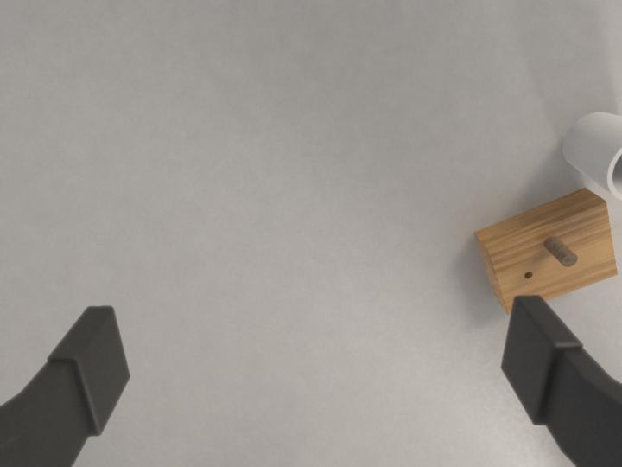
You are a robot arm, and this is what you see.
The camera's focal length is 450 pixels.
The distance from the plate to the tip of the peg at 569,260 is 1.8 cm.
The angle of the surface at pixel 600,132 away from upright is 3°.
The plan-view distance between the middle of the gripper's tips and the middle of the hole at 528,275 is 12.8 cm.
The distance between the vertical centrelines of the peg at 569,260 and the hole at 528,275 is 2.1 cm.
